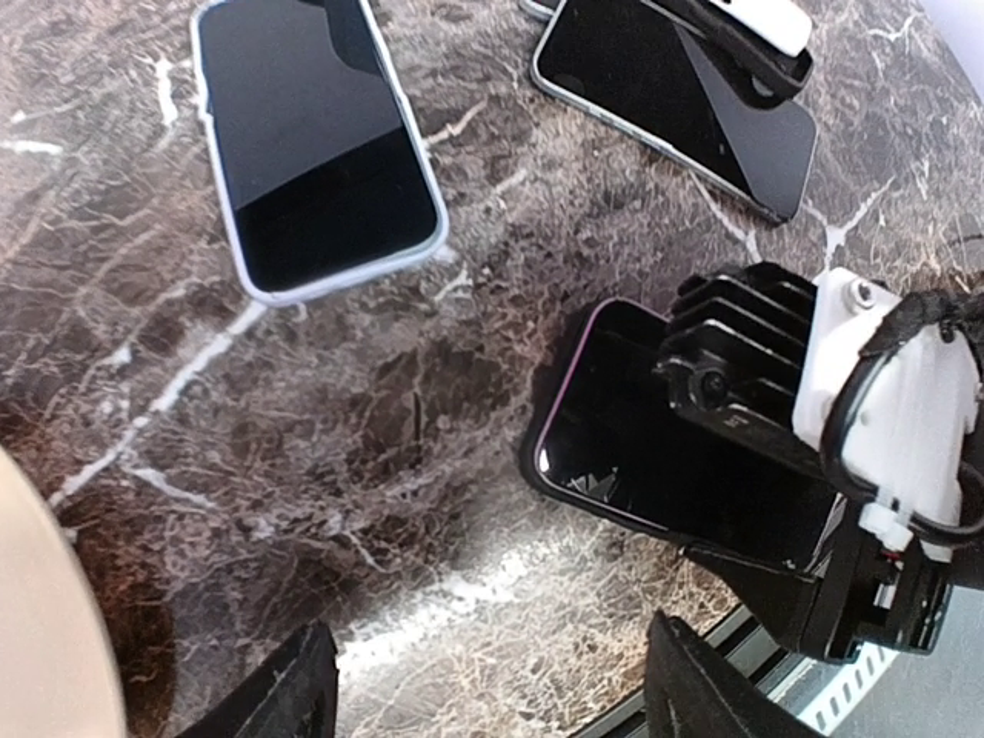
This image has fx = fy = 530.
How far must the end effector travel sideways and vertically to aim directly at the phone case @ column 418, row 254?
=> 24 mm to the left and 52 mm up, roughly.
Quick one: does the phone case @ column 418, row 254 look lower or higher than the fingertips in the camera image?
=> In the camera image, the phone case @ column 418, row 254 appears higher than the fingertips.
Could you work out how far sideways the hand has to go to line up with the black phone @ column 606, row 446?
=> Probably 41 mm to the right.
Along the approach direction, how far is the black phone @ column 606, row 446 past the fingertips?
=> That'd be 91 mm.
